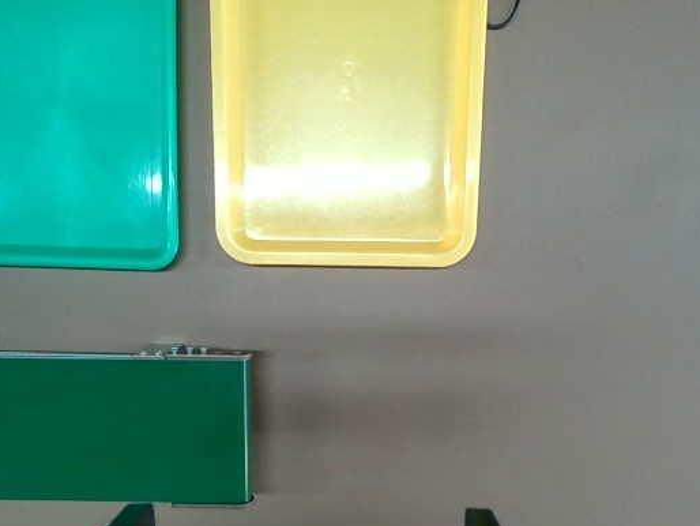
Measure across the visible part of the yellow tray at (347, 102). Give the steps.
True span ~ 26.3 cm
Edges: (214, 133), (480, 133)
Span in pixels = 480 - 214 = 266 px
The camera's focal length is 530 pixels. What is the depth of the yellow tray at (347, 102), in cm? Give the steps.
Depth = focal length * true span / span in pixels = 530 * 26.3 / 266 = 52.4 cm
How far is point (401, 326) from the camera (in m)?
0.576
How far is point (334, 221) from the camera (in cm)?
55.8
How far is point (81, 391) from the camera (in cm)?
51.6
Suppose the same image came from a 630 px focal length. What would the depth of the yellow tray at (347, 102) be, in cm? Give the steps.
Depth = focal length * true span / span in pixels = 630 * 26.3 / 266 = 62.3 cm
